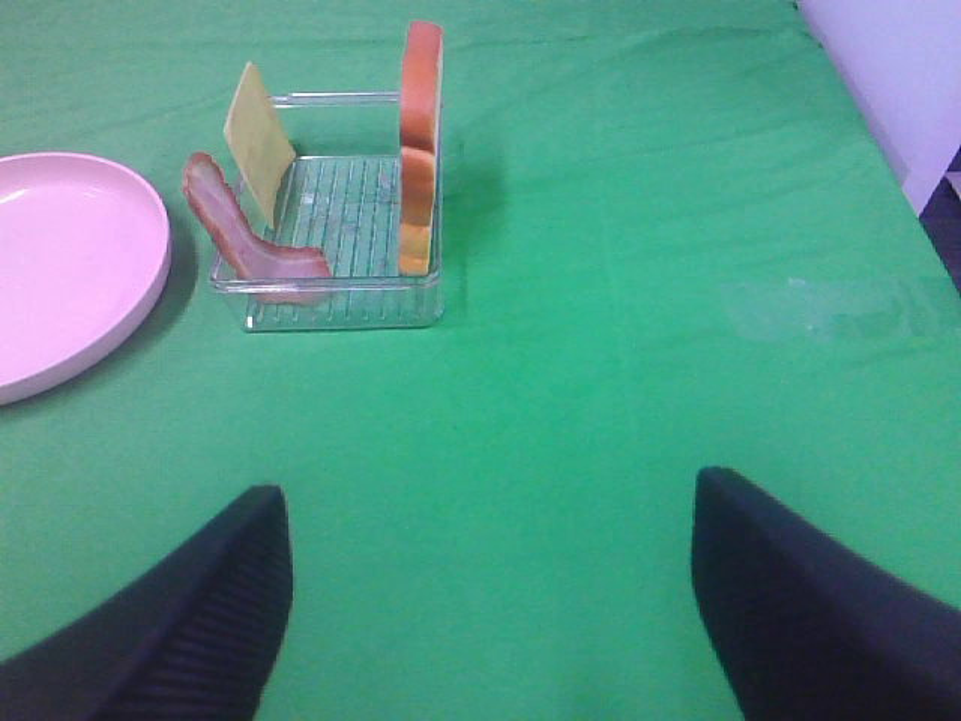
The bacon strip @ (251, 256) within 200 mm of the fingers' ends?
No.
